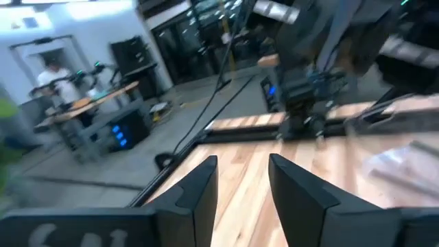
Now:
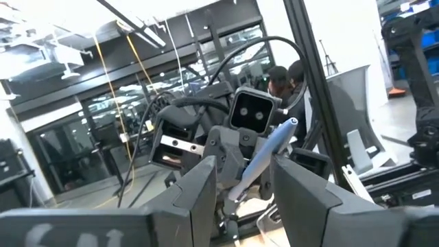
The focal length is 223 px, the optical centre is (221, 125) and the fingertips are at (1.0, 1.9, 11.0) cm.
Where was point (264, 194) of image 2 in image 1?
[361, 68]
